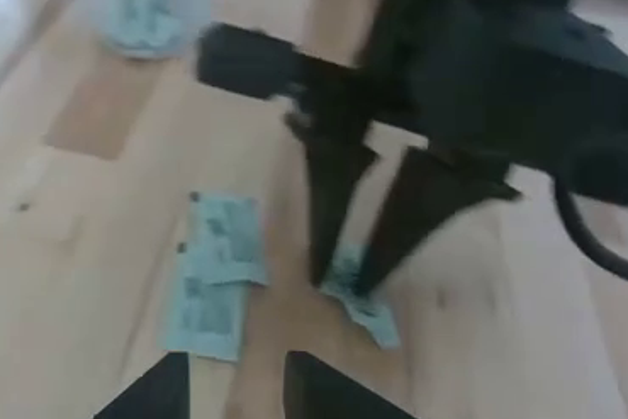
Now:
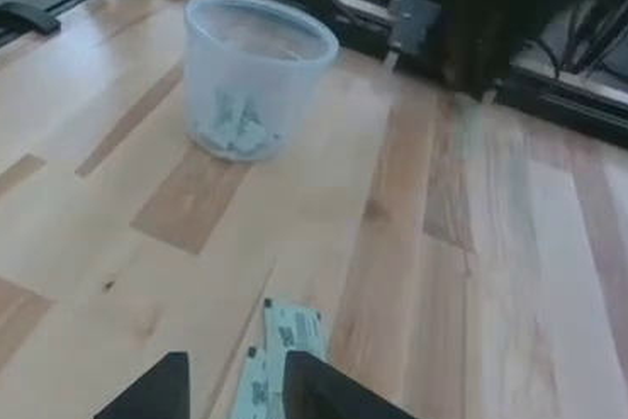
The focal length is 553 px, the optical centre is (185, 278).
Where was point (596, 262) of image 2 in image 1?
hidden
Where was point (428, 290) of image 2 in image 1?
hidden
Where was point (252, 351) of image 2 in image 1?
[181, 247]
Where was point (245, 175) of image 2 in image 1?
[161, 72]
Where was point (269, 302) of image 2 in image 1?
[195, 196]
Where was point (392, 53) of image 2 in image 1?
out of view
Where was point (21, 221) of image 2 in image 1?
out of view
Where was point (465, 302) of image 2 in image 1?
hidden
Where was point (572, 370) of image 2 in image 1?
[515, 214]
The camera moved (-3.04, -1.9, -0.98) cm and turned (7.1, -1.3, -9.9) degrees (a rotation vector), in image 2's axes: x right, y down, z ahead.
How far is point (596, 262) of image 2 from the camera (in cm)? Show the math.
In image 1: hidden, so can't triangulate
Depth by eye ≈ 41.1 cm
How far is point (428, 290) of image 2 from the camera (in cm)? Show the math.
In image 1: hidden, so can't triangulate
Depth by eye ≈ 34.9 cm
